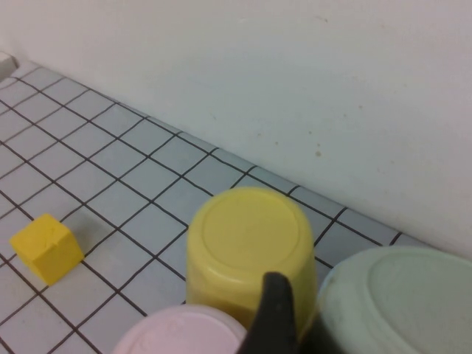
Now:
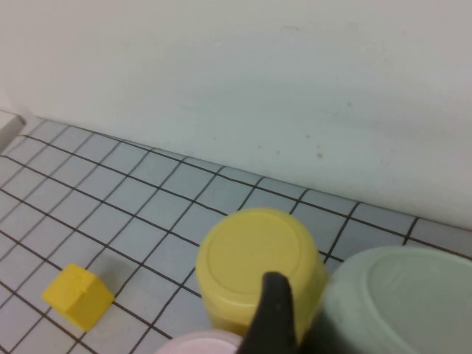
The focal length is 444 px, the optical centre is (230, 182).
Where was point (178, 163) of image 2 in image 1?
[171, 136]
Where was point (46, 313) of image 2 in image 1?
[9, 260]
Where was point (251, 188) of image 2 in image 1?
[242, 174]
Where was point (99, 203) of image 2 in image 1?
[83, 160]
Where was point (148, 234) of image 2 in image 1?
[129, 200]
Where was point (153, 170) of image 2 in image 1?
[144, 138]
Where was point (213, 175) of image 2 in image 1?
[205, 155]
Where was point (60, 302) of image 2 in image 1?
[28, 250]
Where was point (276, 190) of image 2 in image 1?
[267, 181]
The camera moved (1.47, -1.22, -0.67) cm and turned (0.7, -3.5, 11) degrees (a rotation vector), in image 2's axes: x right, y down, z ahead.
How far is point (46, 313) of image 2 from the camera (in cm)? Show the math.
Match in image 1: (9, 260)
Lens distortion: small
Without the rotation = (9, 260) rotated by (-0.7, 3.5, -11) degrees = (60, 301)
Shift in x = 60 − 46 = 14 px
Pixels from centre = 60 − 230 = -170 px
Depth = (focal length × move right − pixels from centre × move ahead) / shift = (444 × 1.47 − (-170) × (-0.67)) / 14 = (652.68 − 113.9) / 14 = 538.78 / 14 = 38.5 cm
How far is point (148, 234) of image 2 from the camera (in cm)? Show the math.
Match in image 1: (129, 200)
Lens distortion: small
Without the rotation = (129, 200) rotated by (-0.7, 3.5, -11) degrees = (163, 221)
Shift in x = 163 − 148 = 15 px
Pixels from centre = 163 − 230 = -67 px
Depth = (focal length × move right − pixels from centre × move ahead) / shift = (444 × 1.47 − (-67) × (-0.67)) / 15 = (652.68 − 44.89) / 15 = 607.79 / 15 = 40.5 cm
